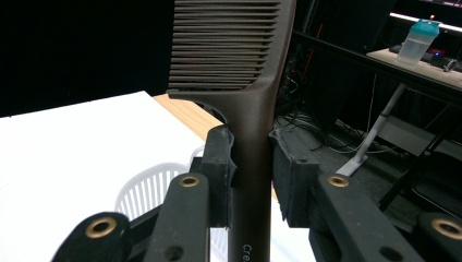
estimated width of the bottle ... 9.1 cm
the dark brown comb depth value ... 8.6 cm
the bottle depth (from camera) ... 89.4 cm
